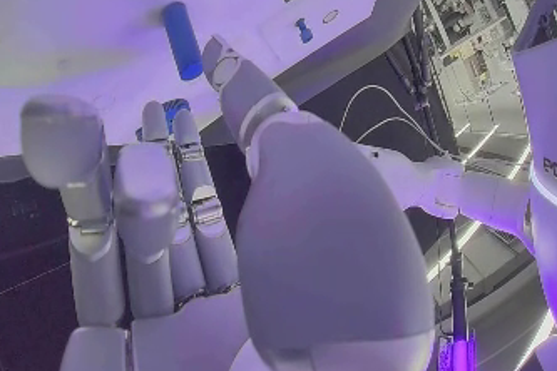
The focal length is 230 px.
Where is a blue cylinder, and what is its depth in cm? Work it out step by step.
Pixel: (176, 17)
Endpoints: (172, 4), (193, 78)
Apparent size = sqrt((193 - 172)^2 + (78 - 4)^2) = 77 px
Real size ≈ 4.5 cm
Depth = focal length * real size / apparent size = 230 * 4.5 / 77 = 13.4 cm
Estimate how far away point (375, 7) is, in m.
0.28
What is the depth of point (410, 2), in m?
0.33
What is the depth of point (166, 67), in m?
0.20
